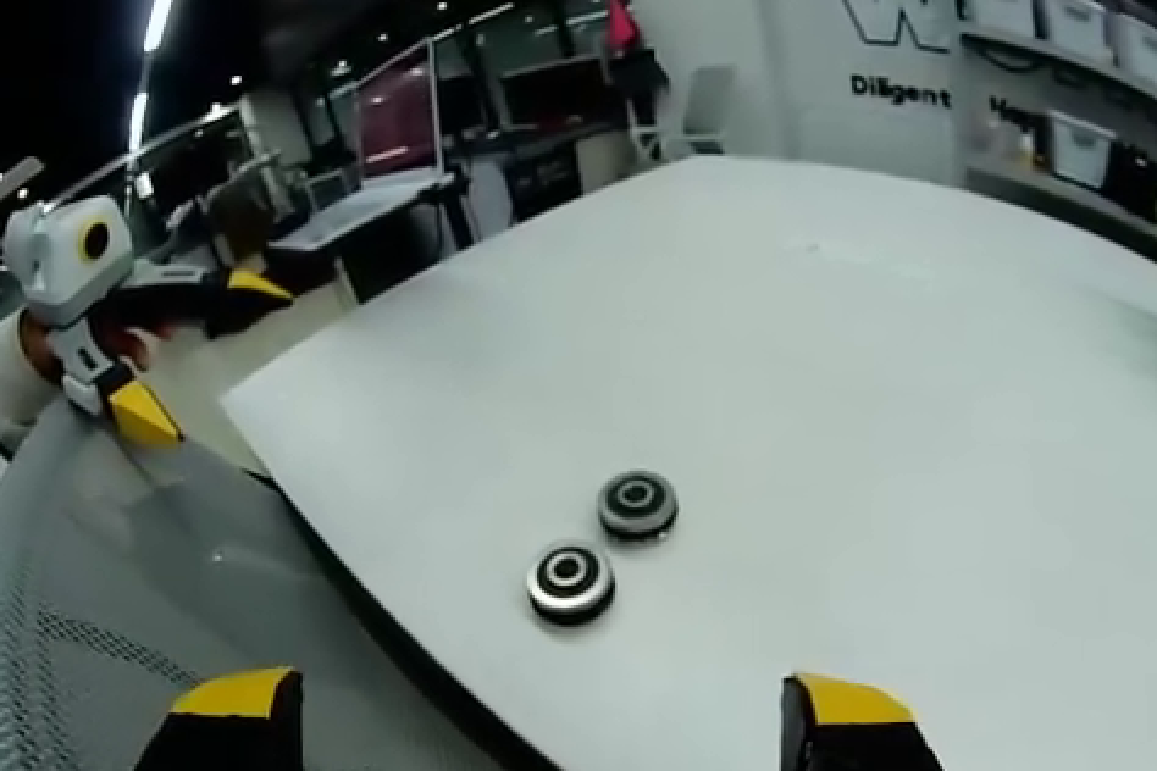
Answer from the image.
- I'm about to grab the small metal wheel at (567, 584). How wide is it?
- approximately 4.1 centimeters
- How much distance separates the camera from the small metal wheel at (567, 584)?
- approximately 23.4 centimeters
